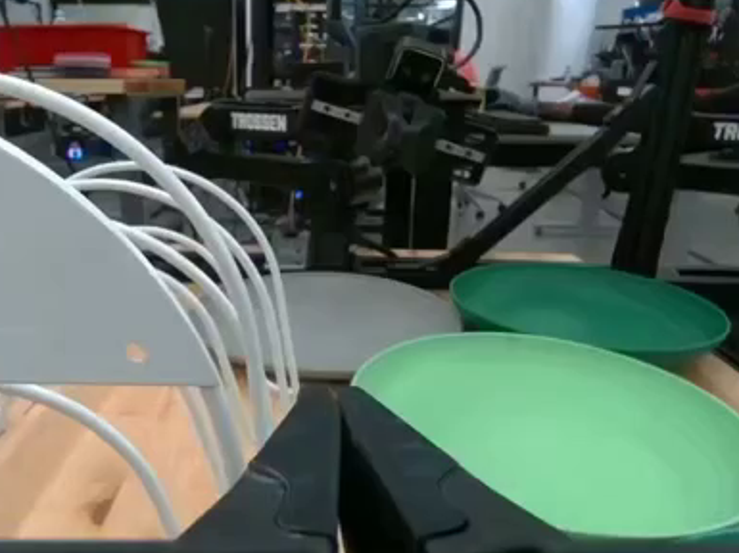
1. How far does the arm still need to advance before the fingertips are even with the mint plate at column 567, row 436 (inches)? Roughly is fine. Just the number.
10
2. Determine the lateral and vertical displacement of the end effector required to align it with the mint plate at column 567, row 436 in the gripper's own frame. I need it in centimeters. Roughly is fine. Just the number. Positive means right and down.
[17, 16]
